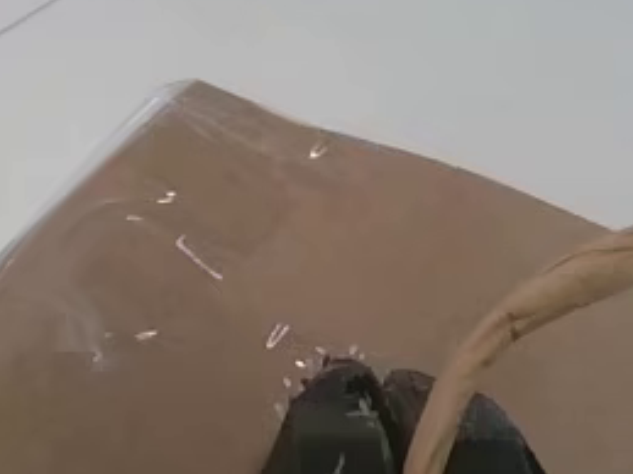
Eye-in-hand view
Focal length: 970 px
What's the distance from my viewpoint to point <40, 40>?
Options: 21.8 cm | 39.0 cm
39.0 cm
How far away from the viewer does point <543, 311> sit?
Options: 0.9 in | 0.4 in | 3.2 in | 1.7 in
3.2 in
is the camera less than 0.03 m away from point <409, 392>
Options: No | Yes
No
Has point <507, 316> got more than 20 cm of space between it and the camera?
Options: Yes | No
No
